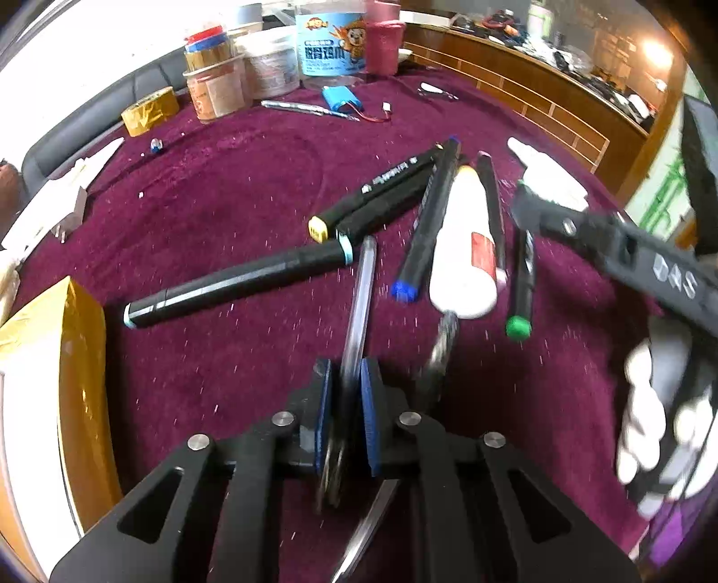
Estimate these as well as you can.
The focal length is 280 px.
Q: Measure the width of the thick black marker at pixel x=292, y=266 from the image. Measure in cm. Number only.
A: 1.8
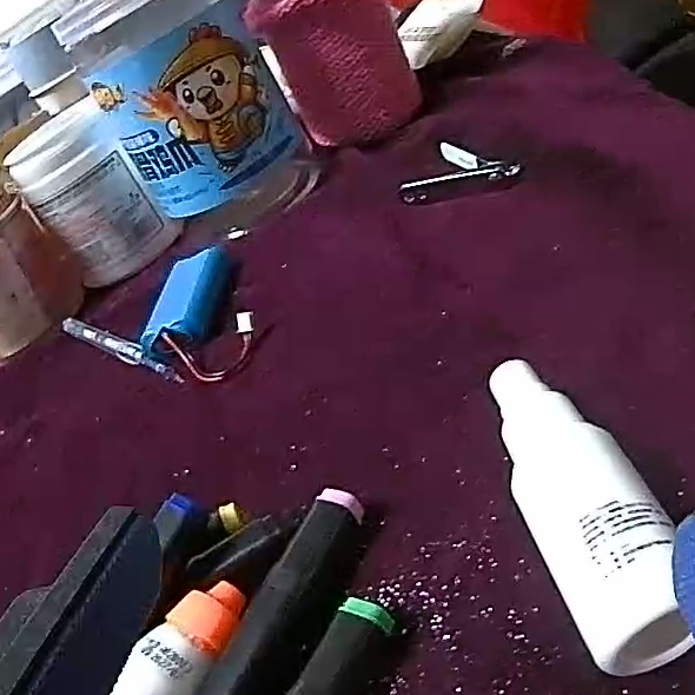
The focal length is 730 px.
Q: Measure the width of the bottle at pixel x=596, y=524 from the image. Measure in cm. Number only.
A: 2.8
